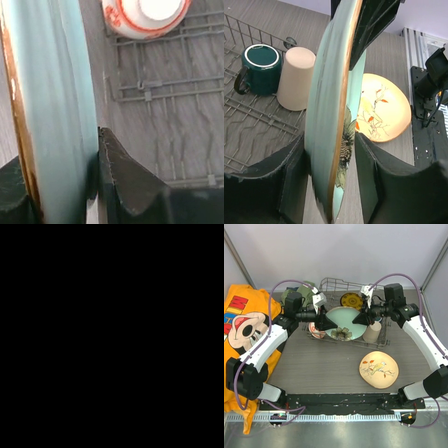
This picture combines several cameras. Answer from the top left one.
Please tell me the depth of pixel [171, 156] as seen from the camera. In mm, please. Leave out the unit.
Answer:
418
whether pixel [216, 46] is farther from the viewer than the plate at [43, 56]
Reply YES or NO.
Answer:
YES.
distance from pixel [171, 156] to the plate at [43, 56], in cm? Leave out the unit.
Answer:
35.5
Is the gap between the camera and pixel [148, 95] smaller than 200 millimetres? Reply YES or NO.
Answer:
NO.
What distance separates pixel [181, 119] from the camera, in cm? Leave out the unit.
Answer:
42.9
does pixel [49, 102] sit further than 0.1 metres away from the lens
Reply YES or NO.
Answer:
NO.
